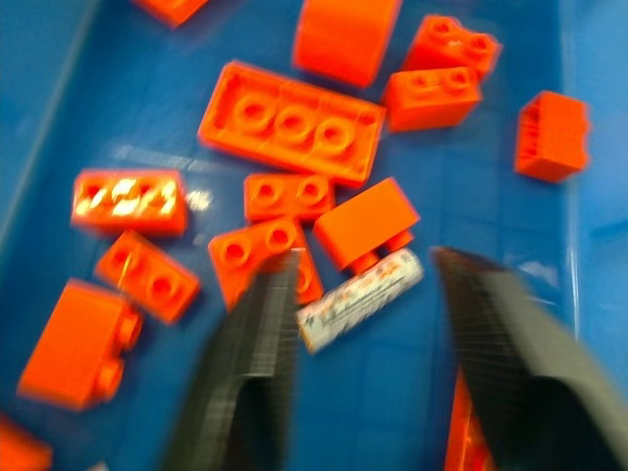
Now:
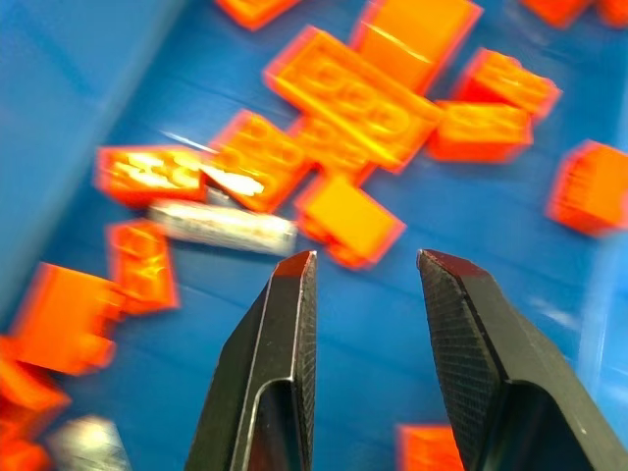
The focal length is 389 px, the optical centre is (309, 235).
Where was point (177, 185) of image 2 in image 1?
moved
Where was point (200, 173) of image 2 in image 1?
moved
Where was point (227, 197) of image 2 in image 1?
moved
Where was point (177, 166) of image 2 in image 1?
moved
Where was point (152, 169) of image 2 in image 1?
moved
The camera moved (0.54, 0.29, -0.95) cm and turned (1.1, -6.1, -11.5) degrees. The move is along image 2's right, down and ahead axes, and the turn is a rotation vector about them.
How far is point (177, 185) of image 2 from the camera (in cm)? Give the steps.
Same point in image 1: it moved, so can't triangulate
Depth by eye ≈ 14.1 cm
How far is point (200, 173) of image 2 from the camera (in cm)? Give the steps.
Same point in image 1: it moved, so can't triangulate
Depth by eye ≈ 14.4 cm
